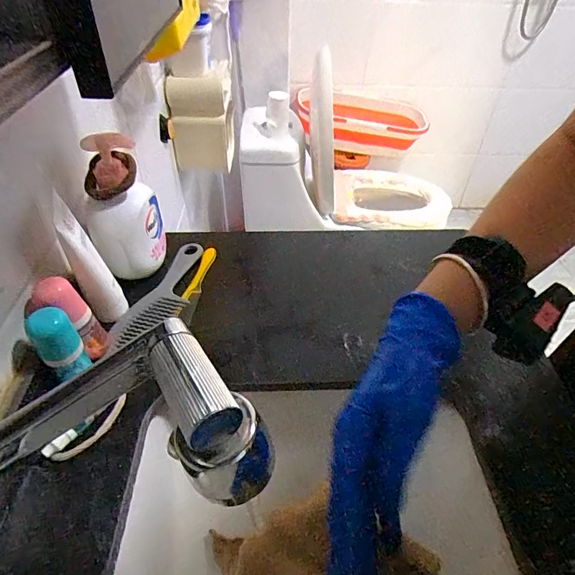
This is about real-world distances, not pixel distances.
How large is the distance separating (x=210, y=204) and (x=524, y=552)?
0.971 metres

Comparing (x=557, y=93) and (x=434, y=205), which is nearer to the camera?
(x=434, y=205)

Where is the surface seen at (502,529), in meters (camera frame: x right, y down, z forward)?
(0.178, 0.200, 0.335)

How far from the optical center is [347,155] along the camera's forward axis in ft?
5.476

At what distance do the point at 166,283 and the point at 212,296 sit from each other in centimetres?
6.2

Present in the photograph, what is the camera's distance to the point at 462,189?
1957mm

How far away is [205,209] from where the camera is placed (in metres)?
1.096

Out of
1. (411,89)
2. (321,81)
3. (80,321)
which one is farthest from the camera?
(411,89)

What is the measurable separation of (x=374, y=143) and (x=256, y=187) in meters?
0.739

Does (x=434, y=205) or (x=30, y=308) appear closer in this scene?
(x=30, y=308)

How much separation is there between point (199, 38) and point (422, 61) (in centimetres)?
130.8

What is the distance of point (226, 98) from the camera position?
0.896m

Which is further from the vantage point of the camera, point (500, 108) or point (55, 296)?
point (500, 108)

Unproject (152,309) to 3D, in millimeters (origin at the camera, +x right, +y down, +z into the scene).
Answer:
(-156, 25, 471)

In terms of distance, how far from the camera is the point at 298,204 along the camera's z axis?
124.9 cm

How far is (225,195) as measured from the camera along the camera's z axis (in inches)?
44.05

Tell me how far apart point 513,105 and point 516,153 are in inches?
9.17

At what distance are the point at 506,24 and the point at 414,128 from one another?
1.609 ft

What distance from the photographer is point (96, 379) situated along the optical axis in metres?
0.207

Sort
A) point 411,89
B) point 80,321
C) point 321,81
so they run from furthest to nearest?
point 411,89
point 321,81
point 80,321

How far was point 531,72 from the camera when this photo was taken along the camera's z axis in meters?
1.664

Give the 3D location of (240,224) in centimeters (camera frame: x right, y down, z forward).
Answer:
(-14.3, -19.1, 123.8)

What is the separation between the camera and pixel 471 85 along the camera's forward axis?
66.15 inches
